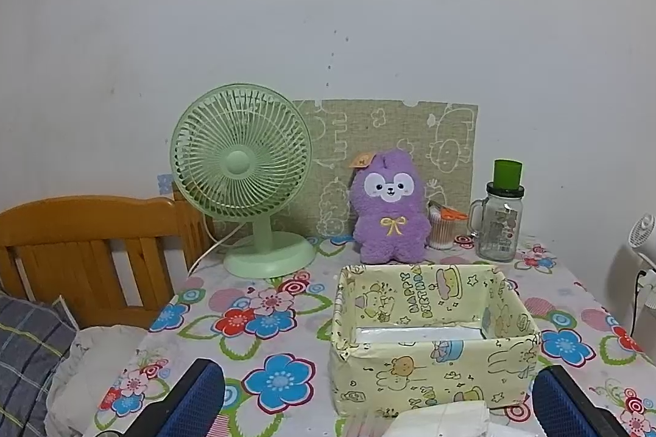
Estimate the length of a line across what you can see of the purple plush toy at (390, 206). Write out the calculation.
Real span ≈ 12.5 cm
Endpoints: (356, 210), (424, 204)
Span in the image = √((424 − 356)² + (210 − 204)²) = 68 px
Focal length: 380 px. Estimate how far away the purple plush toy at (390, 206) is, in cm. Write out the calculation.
Distance = focal length × real span ÷ span in the image = 380 × 12.5 ÷ 68 = 69.9 cm
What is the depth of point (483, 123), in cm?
71.8
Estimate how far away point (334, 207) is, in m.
0.775
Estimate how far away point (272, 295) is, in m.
0.571
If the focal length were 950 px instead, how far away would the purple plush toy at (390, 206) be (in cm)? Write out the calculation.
Distance = focal length × real span ÷ span in the image = 950 × 12.5 ÷ 68 = 174.6 cm
